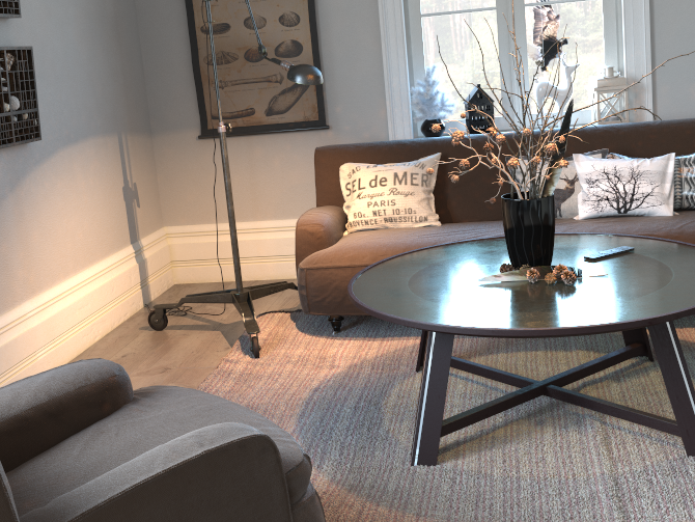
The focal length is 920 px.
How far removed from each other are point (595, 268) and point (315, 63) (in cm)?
254

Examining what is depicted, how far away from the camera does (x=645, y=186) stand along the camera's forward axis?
164 inches

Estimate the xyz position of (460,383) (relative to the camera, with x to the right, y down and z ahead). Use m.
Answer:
(0.43, 0.46, 3.53)

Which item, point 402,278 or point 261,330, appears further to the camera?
point 261,330

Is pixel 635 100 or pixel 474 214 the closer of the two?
pixel 474 214

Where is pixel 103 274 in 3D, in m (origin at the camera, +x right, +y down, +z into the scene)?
(-1.25, 0.07, 4.70)

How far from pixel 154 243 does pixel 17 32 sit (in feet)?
5.51

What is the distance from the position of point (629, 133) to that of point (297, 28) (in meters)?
1.92

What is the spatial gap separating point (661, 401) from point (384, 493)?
110 centimetres

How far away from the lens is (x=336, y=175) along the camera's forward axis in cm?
471

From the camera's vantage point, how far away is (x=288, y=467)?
1.99 metres

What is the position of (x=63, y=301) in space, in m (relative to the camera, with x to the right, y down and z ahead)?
(-1.33, 0.19, 4.29)

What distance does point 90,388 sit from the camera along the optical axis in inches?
91.6

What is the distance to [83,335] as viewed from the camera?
4.43m

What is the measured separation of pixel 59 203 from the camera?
4.33 metres

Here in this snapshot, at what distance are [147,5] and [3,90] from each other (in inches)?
68.8

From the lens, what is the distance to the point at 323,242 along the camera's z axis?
4264mm

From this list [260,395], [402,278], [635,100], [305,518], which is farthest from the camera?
[635,100]

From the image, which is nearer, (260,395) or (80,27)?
(260,395)

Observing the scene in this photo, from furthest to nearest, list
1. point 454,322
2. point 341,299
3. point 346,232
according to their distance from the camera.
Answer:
point 346,232
point 341,299
point 454,322

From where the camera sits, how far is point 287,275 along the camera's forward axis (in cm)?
550

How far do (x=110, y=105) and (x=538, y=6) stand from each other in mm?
2396

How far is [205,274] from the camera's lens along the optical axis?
5.59 meters
